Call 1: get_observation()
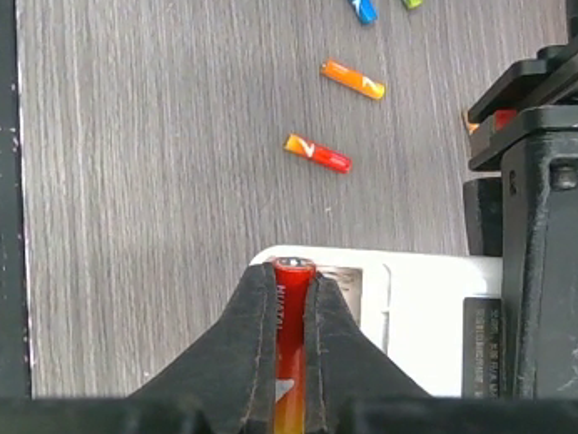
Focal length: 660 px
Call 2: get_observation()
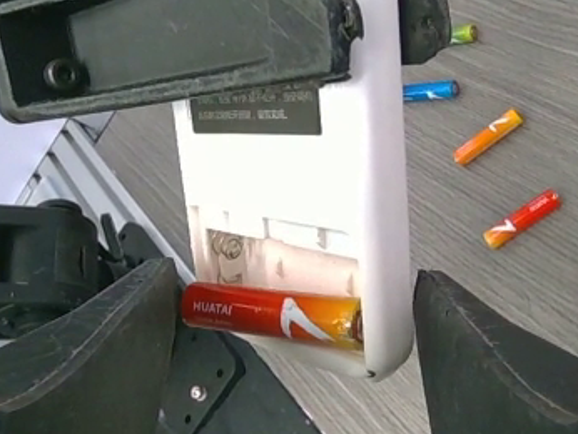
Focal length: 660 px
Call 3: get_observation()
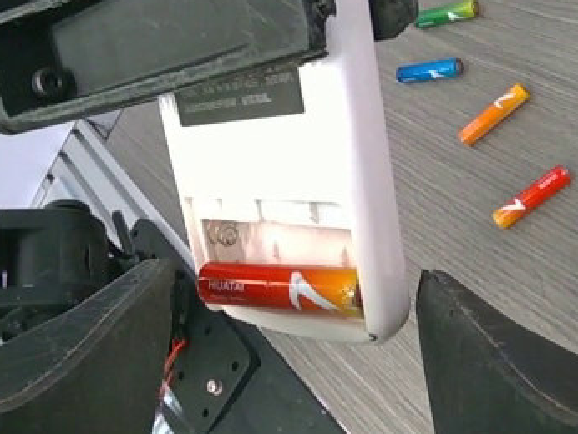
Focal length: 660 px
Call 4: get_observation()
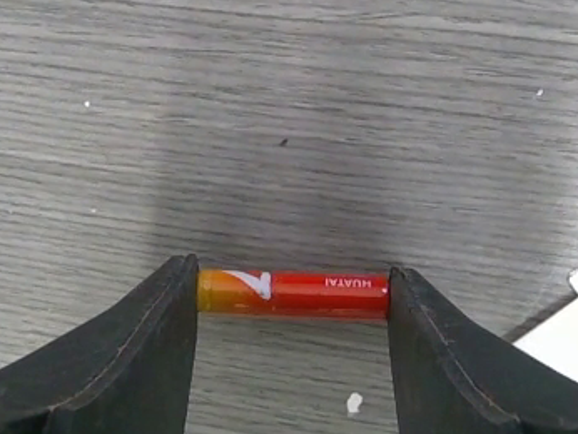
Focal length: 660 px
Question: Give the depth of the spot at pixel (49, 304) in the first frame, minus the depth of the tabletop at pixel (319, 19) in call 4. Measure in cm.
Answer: 19.0 cm

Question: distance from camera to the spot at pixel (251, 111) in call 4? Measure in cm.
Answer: ~15.4 cm

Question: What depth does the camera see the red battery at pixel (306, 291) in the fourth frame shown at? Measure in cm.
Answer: ~14.3 cm

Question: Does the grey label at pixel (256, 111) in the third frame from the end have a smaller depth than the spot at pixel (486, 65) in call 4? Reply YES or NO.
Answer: YES

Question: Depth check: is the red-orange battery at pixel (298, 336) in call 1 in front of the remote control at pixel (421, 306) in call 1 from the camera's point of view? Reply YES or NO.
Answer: YES

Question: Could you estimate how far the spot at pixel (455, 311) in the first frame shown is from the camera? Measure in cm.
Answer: ~14.5 cm

